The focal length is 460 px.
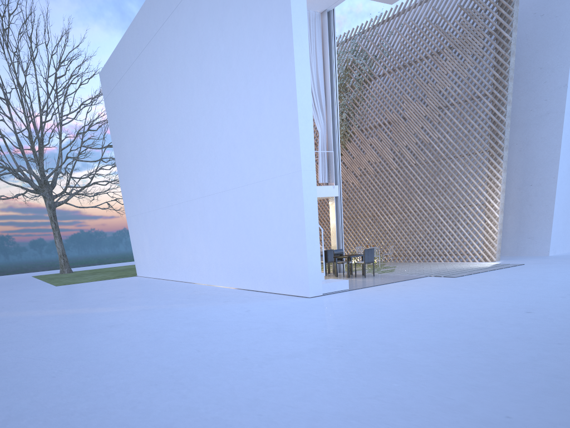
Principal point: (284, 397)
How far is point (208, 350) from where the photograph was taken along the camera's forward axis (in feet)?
11.3

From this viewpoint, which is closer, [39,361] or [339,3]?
[39,361]

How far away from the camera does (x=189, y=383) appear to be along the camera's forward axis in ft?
8.83

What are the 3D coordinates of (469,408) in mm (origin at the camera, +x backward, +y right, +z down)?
(-1994, 803, 45)

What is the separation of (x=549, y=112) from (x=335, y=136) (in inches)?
134

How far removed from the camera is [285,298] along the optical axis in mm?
5620

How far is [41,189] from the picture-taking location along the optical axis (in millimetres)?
13948

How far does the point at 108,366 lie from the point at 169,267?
678cm

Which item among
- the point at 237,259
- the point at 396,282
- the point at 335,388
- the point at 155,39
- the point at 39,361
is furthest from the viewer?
the point at 155,39

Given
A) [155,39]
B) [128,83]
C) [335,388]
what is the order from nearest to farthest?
1. [335,388]
2. [155,39]
3. [128,83]

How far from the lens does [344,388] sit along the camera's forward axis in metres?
2.38

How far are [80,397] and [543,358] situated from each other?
2623 millimetres

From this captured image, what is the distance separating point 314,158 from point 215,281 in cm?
310

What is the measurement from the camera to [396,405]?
210cm

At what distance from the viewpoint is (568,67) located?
22.5ft

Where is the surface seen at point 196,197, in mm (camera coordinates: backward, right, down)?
(-7493, -1453, -3291)

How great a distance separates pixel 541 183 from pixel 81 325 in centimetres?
752

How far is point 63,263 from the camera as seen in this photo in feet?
52.3

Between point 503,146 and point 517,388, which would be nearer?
point 517,388

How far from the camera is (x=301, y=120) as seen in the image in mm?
4880

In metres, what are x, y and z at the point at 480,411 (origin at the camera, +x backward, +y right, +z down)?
(-1.96, 0.84, 0.05)

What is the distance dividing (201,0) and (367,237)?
488 centimetres

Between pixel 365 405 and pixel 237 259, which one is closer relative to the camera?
pixel 365 405
